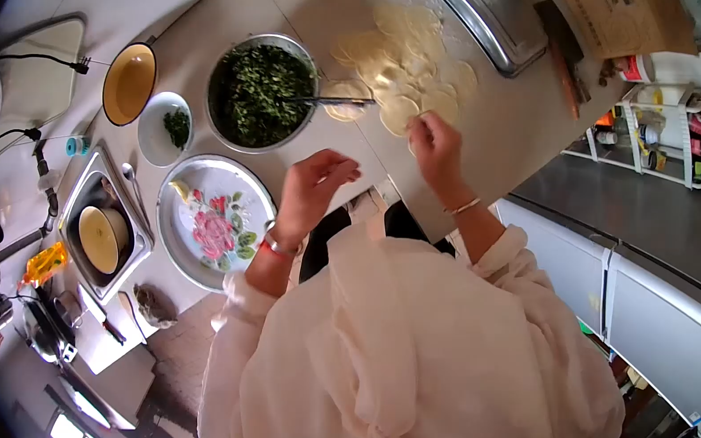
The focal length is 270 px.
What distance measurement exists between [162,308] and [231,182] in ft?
1.436

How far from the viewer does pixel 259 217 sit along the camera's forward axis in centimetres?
55.4

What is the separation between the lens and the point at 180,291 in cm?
60.7

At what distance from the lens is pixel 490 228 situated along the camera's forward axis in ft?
1.207

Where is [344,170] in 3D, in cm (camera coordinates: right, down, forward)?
(-0.8, -6.1, 34.0)

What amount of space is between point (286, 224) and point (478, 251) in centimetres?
28.0

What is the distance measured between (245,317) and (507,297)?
1.044 feet

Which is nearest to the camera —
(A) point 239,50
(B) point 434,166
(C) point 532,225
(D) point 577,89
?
(B) point 434,166

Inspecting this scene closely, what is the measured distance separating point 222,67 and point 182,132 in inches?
6.21

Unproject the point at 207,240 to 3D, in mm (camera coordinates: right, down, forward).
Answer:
(-328, 51, 563)

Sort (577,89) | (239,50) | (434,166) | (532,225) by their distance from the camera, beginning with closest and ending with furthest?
1. (434,166)
2. (239,50)
3. (577,89)
4. (532,225)

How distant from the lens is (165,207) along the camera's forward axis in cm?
53.0

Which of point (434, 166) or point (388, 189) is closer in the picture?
point (434, 166)

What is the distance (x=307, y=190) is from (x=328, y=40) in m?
0.337

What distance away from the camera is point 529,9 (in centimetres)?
39.9

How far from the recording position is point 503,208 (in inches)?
43.22

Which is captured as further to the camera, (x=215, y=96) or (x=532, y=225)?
(x=532, y=225)

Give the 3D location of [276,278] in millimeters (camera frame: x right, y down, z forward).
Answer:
(-101, 82, 360)

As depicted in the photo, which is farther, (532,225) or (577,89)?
(532,225)

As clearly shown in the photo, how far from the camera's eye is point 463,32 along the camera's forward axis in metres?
0.447

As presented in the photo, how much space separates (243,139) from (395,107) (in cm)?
29.6

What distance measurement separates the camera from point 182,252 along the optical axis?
0.582 m

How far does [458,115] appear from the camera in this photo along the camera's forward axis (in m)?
0.510
